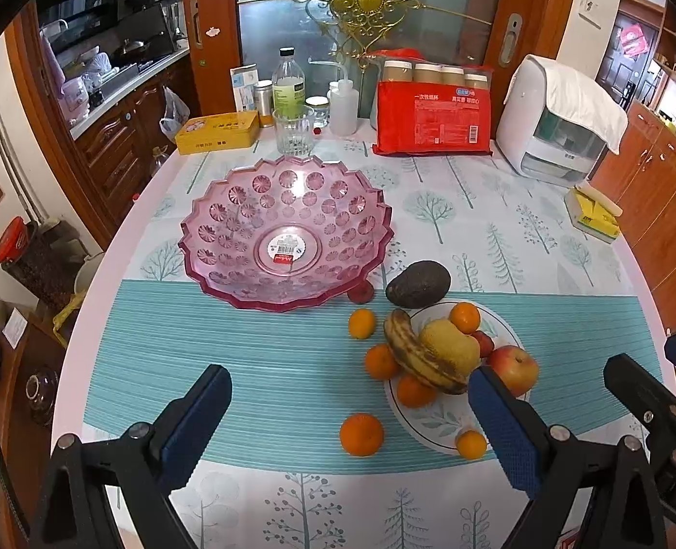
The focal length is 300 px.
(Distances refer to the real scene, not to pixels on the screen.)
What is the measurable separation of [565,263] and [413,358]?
0.410 meters

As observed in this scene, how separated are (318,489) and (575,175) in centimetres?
84.2

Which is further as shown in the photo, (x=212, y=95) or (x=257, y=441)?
(x=212, y=95)

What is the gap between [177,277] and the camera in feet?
1.292

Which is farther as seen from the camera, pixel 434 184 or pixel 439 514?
pixel 434 184

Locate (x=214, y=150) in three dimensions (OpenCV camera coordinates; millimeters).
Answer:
(-278, -280, 589)

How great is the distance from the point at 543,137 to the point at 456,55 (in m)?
0.308

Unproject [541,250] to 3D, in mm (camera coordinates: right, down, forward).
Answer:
(373, -47, 456)

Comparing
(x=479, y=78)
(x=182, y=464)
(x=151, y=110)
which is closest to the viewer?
(x=182, y=464)

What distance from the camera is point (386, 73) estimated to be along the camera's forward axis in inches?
18.77

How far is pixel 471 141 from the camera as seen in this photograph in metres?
0.574

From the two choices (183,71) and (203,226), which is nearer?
(203,226)

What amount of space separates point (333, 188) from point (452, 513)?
0.467 metres

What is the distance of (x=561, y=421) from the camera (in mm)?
281

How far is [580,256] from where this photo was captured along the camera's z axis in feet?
1.495

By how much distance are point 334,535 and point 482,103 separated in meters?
0.786

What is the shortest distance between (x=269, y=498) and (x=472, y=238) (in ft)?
1.544

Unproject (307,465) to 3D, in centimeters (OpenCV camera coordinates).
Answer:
(-3.3, 19.8, 26.4)

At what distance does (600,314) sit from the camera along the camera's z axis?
37.9 centimetres

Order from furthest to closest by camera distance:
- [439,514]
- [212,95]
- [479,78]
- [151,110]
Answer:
[151,110]
[212,95]
[479,78]
[439,514]

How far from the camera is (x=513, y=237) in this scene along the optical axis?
0.468 meters

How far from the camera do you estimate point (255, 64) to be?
0.586m

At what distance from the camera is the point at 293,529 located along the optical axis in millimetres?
220
